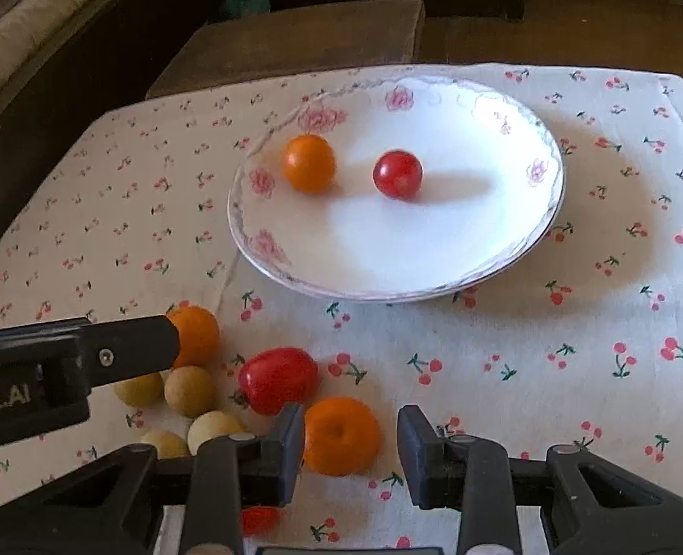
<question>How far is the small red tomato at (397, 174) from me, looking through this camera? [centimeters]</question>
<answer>Around 26.3 cm.</answer>
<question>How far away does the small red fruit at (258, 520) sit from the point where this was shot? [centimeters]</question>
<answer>Around 17.7 cm.</answer>
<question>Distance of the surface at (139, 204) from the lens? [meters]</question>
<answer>Around 0.340 m.</answer>
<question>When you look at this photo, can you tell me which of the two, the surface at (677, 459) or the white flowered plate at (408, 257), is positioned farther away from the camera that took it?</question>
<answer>The white flowered plate at (408, 257).</answer>
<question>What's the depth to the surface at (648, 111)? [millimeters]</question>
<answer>Around 288 mm.</answer>
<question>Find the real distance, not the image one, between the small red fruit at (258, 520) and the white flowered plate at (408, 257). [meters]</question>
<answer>Around 0.149 m.</answer>
